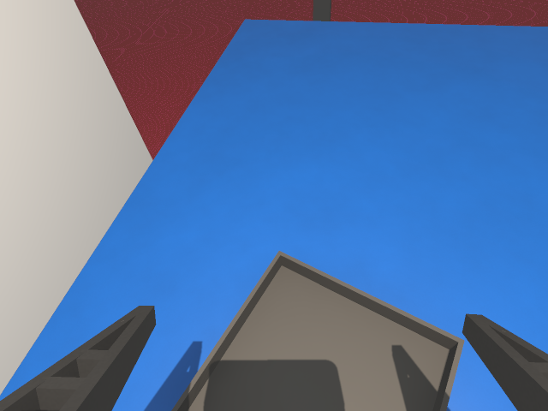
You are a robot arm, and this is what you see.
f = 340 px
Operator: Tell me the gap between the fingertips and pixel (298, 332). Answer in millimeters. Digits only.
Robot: 123
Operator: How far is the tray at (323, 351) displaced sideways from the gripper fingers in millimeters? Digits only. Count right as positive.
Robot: 18
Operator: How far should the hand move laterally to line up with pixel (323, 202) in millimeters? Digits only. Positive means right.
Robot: 28
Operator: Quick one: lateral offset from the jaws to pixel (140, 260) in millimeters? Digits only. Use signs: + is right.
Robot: -120
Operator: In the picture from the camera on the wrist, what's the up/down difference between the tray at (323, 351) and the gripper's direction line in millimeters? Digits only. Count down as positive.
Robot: 83
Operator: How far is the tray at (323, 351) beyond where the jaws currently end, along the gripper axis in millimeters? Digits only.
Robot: 86
